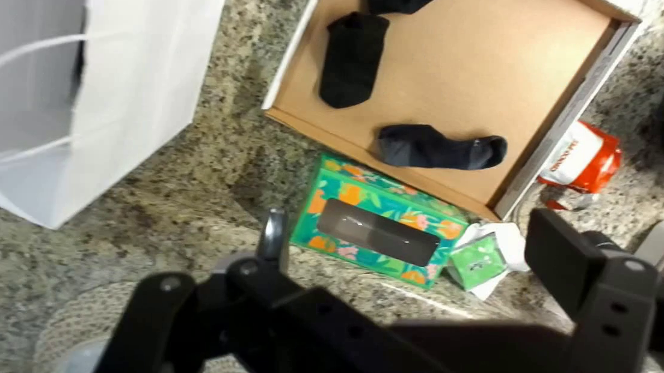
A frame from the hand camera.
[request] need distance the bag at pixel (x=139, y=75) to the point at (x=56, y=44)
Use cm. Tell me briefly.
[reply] 15.8 centimeters
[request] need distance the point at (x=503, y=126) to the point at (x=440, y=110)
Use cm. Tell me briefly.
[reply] 9.9 centimeters
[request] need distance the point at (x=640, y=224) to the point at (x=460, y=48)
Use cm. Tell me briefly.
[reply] 43.3 centimeters
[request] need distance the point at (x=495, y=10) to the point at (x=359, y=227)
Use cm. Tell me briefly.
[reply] 35.0 centimeters
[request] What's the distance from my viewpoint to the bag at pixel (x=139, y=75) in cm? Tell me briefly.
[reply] I'd estimate 39.5 centimeters.
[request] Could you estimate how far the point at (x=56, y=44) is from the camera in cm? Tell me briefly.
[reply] Roughly 47.4 centimeters from the viewpoint.
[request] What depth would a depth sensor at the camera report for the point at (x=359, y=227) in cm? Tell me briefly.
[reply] I'd say 62.5 centimeters.
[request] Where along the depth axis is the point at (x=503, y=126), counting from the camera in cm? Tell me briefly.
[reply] It's roughly 65.8 centimeters from the lens.
